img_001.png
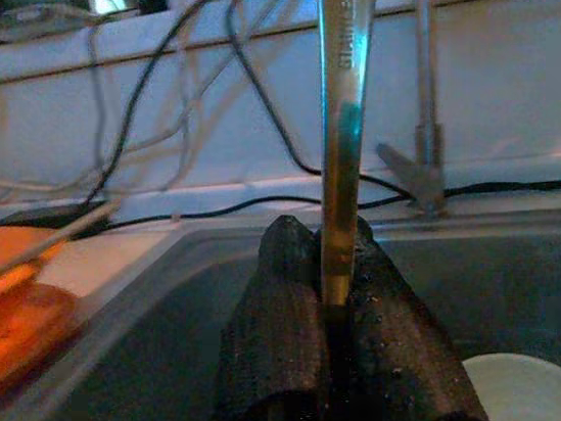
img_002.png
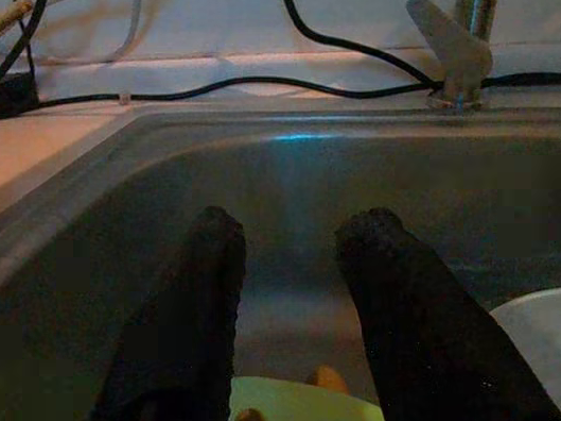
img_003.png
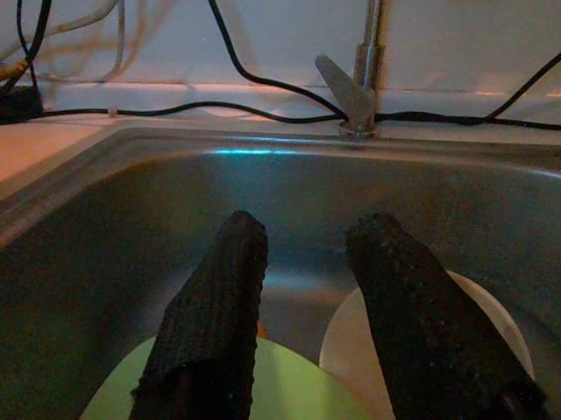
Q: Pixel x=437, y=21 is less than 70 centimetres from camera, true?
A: Yes.
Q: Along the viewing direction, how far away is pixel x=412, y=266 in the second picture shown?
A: 7.6 centimetres.
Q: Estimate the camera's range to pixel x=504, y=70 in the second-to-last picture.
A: 36.2 centimetres.
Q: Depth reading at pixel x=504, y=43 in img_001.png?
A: 38.2 centimetres.
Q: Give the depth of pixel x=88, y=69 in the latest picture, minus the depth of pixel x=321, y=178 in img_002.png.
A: 9.8 centimetres.
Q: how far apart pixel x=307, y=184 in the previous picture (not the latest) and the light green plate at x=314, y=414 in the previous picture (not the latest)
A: 15.8 centimetres.
